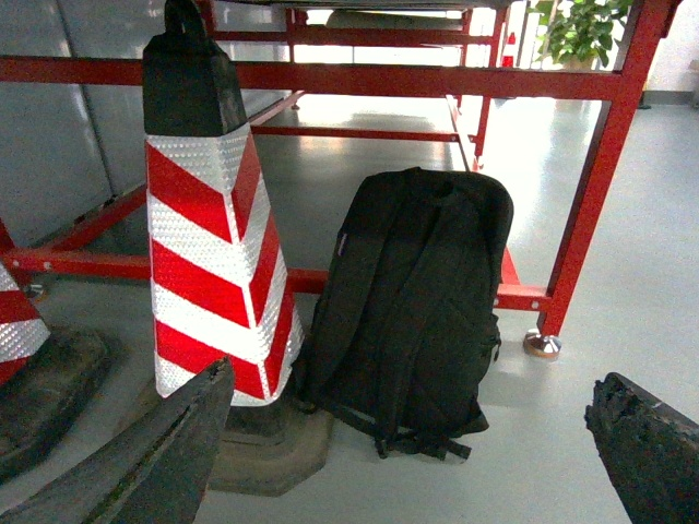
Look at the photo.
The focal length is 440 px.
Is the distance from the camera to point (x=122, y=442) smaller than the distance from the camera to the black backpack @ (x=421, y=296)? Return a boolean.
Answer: true
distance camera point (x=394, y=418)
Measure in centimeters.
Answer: about 71.2cm
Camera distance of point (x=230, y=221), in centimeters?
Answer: about 56.7cm
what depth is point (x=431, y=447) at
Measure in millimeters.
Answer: about 730mm
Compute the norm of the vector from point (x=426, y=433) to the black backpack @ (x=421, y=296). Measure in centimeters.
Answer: about 24.8cm
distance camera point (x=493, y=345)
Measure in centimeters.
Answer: about 70.8cm
